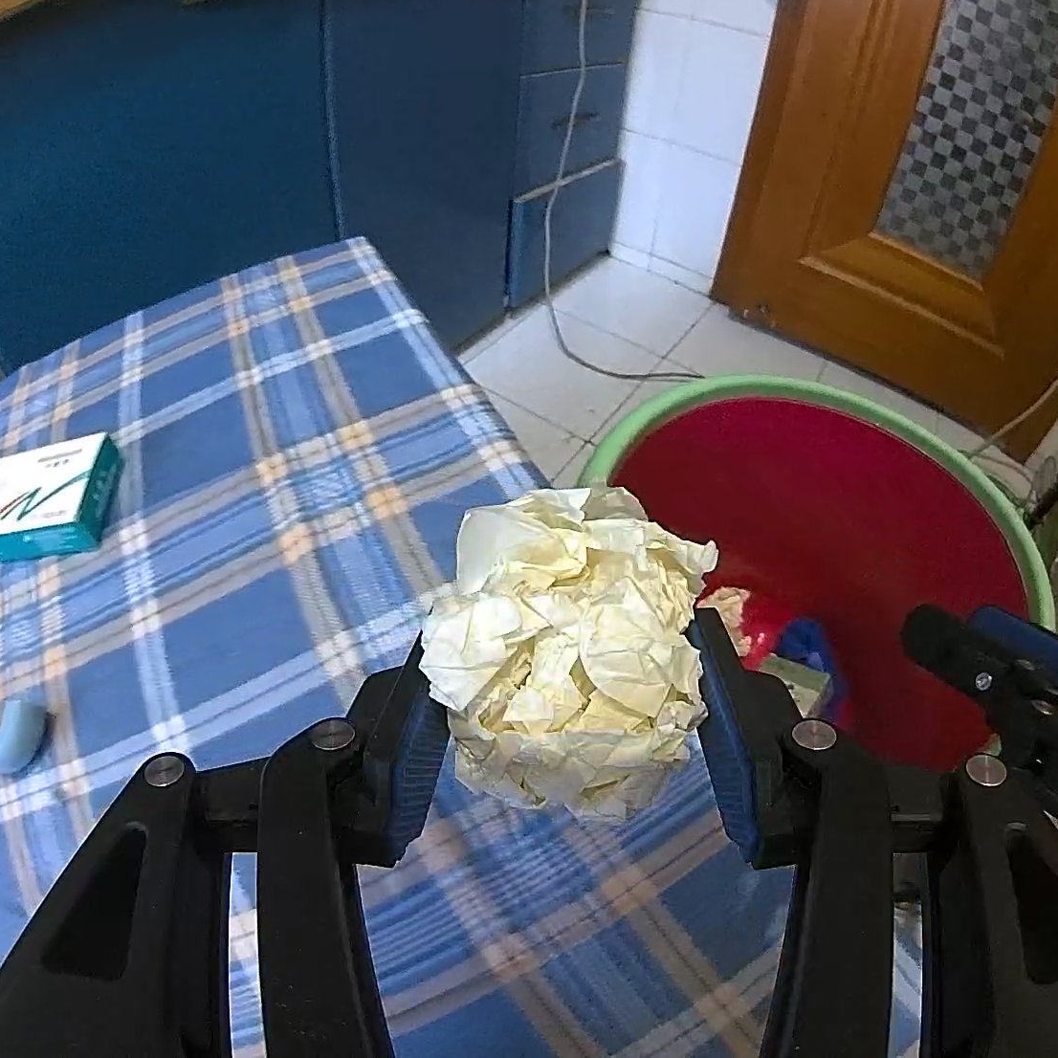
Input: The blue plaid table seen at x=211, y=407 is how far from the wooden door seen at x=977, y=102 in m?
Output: 1.173 metres
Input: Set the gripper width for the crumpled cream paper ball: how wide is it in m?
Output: 0.048 metres
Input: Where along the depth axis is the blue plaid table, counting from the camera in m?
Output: 0.232 metres
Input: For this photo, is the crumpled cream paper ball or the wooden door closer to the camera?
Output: the crumpled cream paper ball
